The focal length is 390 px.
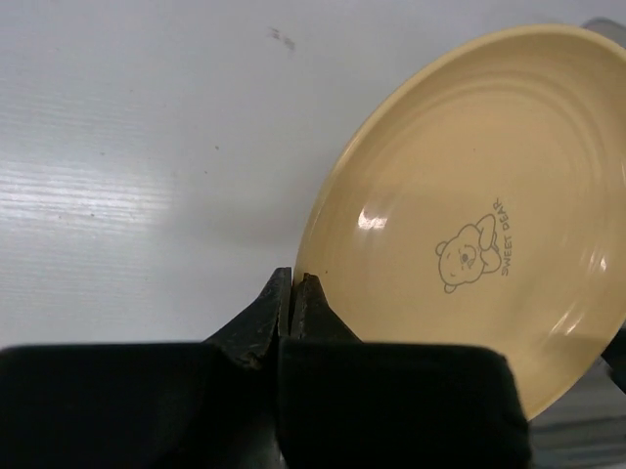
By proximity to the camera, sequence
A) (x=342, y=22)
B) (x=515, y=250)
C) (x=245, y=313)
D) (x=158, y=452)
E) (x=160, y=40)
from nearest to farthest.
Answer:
(x=158, y=452)
(x=245, y=313)
(x=515, y=250)
(x=160, y=40)
(x=342, y=22)

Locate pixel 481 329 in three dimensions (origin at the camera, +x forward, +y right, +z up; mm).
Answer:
(206, 91, -49)

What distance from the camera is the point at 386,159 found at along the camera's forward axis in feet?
0.51

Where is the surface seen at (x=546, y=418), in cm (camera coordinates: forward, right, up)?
(45.9, 28.2, -21.8)

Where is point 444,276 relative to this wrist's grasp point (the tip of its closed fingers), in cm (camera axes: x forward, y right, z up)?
(3.8, 7.0, -0.2)

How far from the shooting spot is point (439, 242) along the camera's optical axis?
180mm

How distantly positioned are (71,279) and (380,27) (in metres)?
0.35

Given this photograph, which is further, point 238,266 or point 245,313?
point 238,266

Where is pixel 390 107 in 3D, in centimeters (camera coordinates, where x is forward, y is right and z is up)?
(13.5, 2.7, 4.6)

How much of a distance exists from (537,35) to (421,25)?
288 millimetres

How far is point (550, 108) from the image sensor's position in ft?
0.56

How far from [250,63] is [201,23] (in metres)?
0.05

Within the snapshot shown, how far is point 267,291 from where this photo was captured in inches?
4.60

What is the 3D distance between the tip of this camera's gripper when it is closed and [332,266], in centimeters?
1.8

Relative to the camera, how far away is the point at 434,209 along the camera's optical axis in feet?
0.57

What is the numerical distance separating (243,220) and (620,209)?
259 millimetres

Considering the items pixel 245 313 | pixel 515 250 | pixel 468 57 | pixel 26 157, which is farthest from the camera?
pixel 26 157

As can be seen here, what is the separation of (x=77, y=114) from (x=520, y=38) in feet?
0.97

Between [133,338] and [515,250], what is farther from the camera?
[133,338]

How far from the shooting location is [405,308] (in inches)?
7.20

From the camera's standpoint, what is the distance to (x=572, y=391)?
1.546ft

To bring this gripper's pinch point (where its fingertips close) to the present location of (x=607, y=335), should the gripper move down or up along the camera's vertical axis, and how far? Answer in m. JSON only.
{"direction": "down", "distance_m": 0.037}

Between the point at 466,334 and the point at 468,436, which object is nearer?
the point at 468,436

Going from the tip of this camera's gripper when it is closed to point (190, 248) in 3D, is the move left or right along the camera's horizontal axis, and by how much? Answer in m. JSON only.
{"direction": "left", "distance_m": 0.096}

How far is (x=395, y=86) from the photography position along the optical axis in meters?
0.38

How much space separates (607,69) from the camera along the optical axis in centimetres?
15.5

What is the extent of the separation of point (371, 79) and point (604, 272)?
0.26 m
